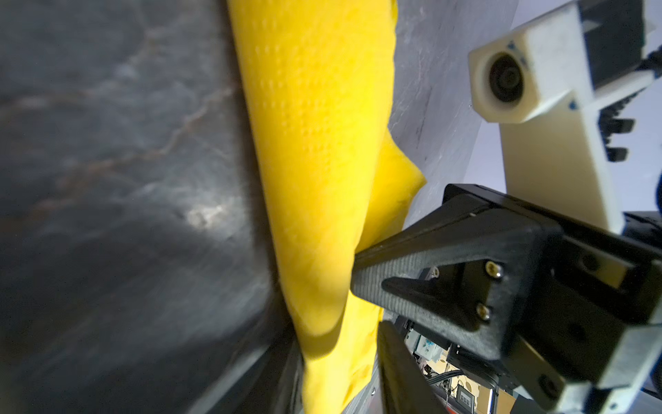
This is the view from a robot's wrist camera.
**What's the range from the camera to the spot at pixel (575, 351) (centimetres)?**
8.8 centimetres

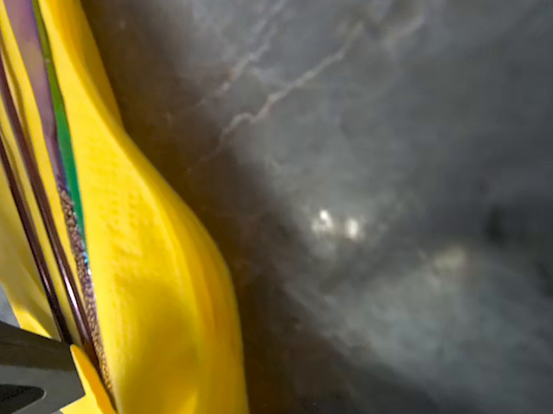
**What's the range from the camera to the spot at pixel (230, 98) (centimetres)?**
7.4 centimetres

